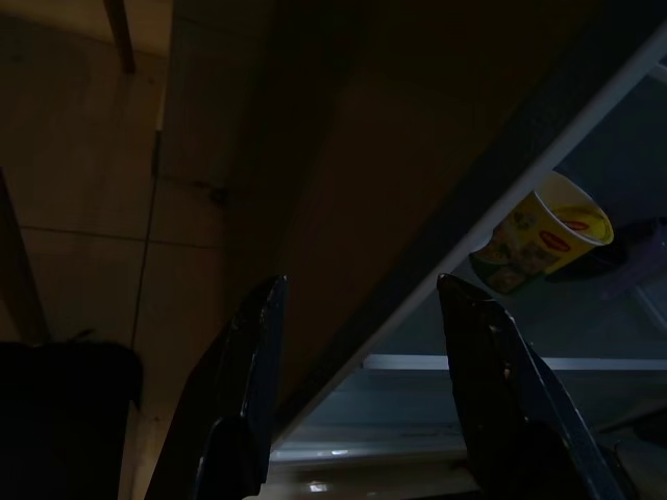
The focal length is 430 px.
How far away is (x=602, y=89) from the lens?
0.141 m

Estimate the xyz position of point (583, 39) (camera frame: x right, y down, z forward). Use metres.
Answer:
(0.080, -0.068, 0.137)

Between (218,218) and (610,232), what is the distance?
71.8 centimetres

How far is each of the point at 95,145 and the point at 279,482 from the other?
0.767 meters

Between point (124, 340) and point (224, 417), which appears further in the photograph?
point (124, 340)

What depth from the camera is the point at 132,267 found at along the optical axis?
75.9 centimetres

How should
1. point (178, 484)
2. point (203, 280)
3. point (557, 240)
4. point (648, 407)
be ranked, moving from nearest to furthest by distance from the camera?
point (178, 484)
point (557, 240)
point (648, 407)
point (203, 280)

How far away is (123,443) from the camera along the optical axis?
55.0 centimetres

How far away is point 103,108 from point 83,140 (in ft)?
0.445

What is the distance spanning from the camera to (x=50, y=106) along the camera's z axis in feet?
2.992

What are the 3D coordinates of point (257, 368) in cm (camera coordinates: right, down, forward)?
(-1.4, 2.2, 7.6)

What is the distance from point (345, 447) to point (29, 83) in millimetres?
1012

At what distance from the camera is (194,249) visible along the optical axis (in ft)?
2.691

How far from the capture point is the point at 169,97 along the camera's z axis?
753mm

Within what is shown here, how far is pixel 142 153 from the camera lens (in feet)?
3.058

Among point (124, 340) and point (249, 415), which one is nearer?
point (249, 415)

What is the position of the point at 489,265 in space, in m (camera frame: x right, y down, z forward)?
(0.148, 0.017, 0.413)

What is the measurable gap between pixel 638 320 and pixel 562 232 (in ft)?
1.024

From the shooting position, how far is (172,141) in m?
0.810

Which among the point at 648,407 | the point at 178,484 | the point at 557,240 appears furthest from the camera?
the point at 648,407

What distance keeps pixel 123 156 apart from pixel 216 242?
0.287m

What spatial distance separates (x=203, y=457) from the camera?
0.062 metres

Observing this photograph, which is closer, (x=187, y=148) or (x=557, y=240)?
(x=557, y=240)
